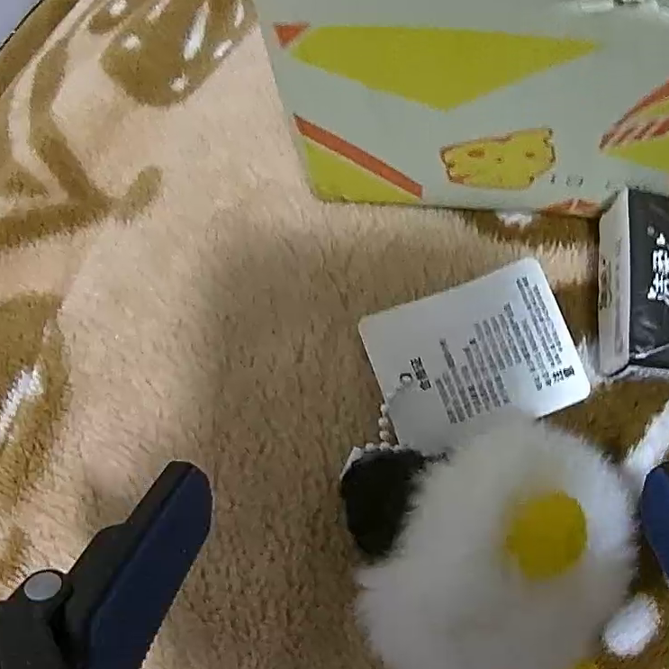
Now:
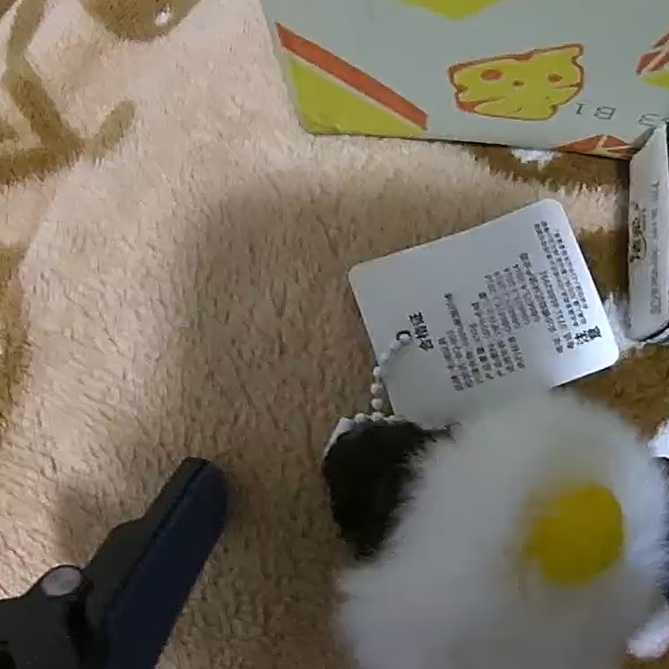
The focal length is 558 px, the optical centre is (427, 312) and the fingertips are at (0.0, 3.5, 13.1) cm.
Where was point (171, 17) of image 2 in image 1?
[187, 83]
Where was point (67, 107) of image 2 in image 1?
[94, 167]
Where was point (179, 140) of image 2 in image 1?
[204, 204]
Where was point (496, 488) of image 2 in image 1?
[482, 500]
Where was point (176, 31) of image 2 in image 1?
[193, 99]
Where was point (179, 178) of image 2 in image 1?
[205, 240]
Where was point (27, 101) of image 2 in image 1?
[55, 159]
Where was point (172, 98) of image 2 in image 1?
[195, 166]
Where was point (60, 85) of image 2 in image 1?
[86, 146]
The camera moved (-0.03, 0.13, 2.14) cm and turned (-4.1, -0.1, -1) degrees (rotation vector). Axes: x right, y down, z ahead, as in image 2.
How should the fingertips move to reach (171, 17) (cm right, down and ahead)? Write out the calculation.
Match in image 1: (187, 83)
Lens distortion: too large to triangulate
Estimated depth: about 16.5 cm
Right of the camera: about -9.2 cm
Down from the camera: about -10.6 cm
From the fingertips = (right, down, depth) - fingertips = (-9.2, -10.6, 16.5) - (0.0, 3.5, 13.1) = (-9.2, -14.1, 3.4) cm
Between the fingers? no
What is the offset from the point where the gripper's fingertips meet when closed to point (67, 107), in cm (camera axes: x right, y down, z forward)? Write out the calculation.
Match in image 1: (94, 167)
Lens distortion: too large to triangulate
Estimated depth: about 15.7 cm
Right of the camera: about -12.7 cm
Down from the camera: about -7.2 cm
From the fingertips = (right, down, depth) - fingertips = (-12.7, -7.2, 15.7) - (0.0, 3.5, 13.1) = (-12.7, -10.7, 2.6) cm
Between the fingers? no
